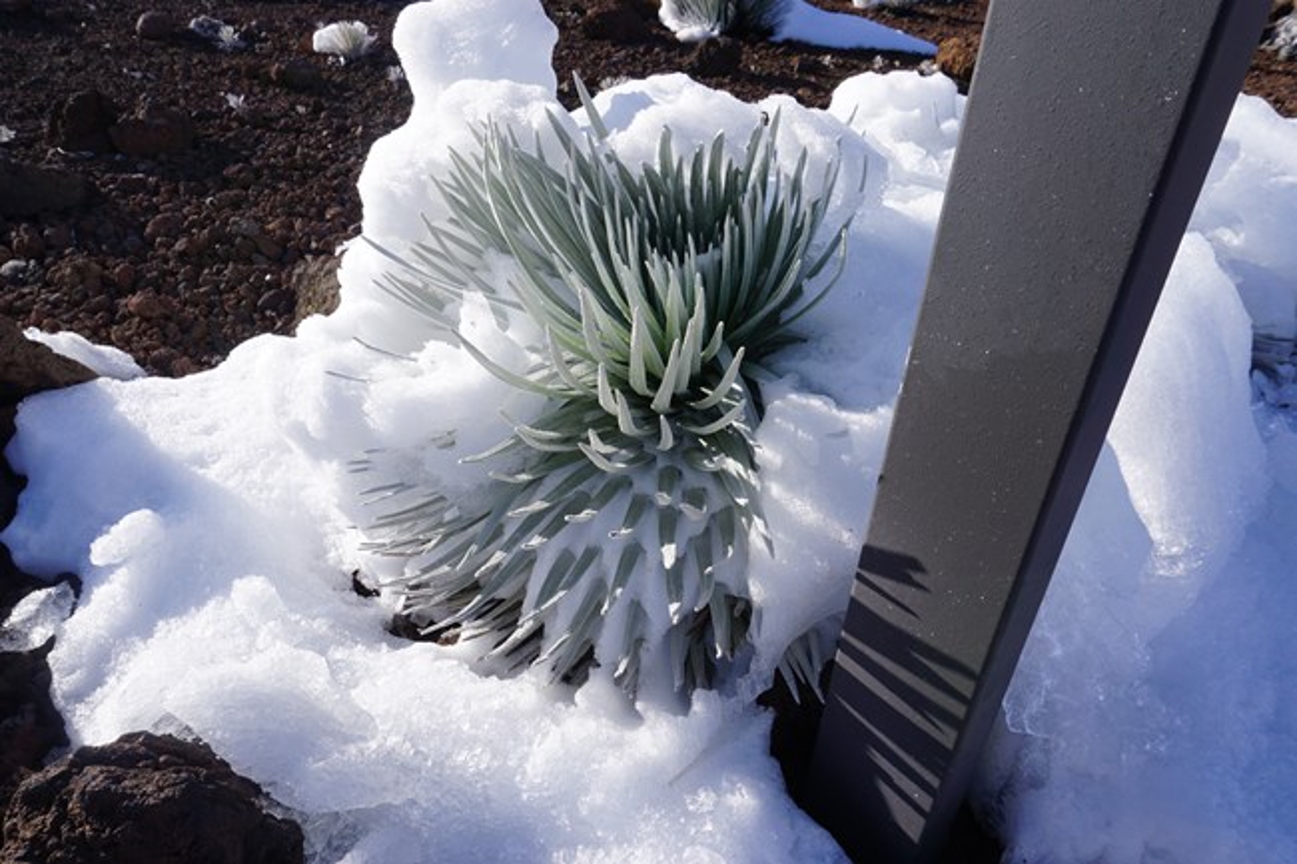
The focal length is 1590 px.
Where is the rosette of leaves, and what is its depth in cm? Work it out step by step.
Position in the image: (613, 400)
Edge pixels: (565, 675), (667, 130)
Apparent span = √((667 − 565)² + (675 − 130)²) = 554 px
True span ≈ 40.0 cm
Distance = focal length × true span ÷ apparent span = 1590 × 40.0 ÷ 554 = 114.8 cm
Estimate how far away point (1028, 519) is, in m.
0.910
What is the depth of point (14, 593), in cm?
124.6
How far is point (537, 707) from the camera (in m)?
1.140
